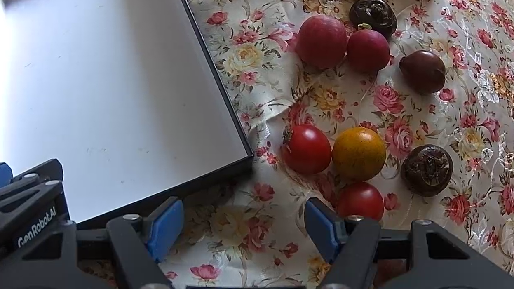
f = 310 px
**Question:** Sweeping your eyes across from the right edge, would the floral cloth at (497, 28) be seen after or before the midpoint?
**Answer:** before

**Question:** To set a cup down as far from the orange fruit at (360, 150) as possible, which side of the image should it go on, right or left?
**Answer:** left

